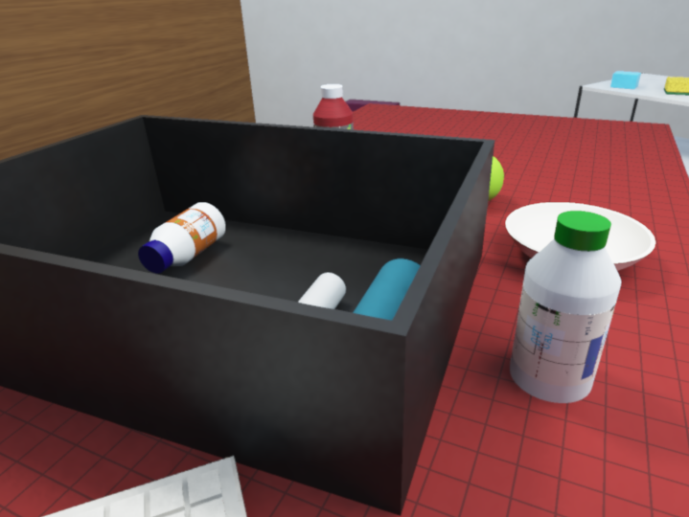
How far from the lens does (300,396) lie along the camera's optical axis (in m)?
0.24

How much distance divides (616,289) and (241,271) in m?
0.33

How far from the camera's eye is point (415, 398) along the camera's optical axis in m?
0.25

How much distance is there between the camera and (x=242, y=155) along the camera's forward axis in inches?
21.33

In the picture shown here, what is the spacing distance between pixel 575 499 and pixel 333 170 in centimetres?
35.9

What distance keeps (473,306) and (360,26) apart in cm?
249.2

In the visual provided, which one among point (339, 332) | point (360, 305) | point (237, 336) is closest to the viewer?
point (339, 332)

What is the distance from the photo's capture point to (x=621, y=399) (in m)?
0.32

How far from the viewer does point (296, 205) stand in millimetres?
546

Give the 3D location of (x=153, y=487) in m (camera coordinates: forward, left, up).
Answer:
(0.265, 0.102, -0.123)

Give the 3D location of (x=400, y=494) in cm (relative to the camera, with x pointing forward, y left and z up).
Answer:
(25.0, -2.8, -12.1)

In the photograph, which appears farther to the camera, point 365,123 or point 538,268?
point 365,123

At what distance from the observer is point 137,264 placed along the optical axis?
19.90 inches

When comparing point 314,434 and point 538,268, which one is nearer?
point 314,434

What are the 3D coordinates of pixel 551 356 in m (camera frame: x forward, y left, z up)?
(0.307, -0.131, -0.062)

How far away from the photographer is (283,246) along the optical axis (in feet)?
1.73

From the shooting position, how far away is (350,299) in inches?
17.12

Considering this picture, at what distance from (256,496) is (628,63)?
2800 mm

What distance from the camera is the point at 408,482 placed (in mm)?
266

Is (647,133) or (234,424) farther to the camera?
(647,133)

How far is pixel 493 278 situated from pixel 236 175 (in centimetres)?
30.2

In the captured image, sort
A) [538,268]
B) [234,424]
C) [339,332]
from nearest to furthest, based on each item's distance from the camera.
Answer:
[339,332], [234,424], [538,268]

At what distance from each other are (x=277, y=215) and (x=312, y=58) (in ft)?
7.82
